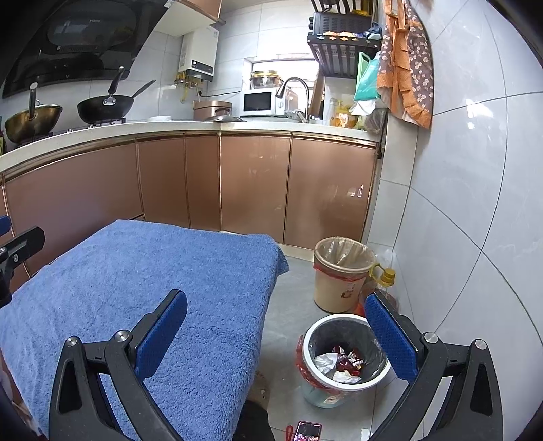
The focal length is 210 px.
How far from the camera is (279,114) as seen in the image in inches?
55.60

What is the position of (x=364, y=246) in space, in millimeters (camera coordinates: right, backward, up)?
(406, -898, -71)

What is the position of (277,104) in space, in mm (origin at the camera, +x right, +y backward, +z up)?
(13, -1385, 954)

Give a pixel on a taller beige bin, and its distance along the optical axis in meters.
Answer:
[341,275], 0.750 meters

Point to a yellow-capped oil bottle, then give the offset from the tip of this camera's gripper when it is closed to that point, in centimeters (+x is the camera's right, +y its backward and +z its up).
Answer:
(385, 276), offset (35.1, -46.9, -11.2)

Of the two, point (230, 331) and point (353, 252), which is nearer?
point (230, 331)

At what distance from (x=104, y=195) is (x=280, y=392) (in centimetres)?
89.5

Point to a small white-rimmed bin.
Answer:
[344, 360]

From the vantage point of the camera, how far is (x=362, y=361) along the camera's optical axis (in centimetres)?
50.7

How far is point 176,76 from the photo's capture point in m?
1.17

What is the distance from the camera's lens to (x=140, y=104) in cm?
99.5

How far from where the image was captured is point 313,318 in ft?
2.79

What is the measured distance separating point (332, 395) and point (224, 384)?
1.259 feet

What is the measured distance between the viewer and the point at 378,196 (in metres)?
0.81

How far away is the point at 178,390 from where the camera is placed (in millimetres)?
169

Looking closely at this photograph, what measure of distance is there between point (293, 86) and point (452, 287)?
5.354 ft

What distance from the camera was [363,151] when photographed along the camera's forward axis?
90.7 centimetres

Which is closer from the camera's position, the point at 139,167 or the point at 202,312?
the point at 202,312

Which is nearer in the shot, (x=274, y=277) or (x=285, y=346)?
(x=274, y=277)

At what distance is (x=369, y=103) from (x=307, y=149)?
1.388ft

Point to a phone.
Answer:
(307, 432)
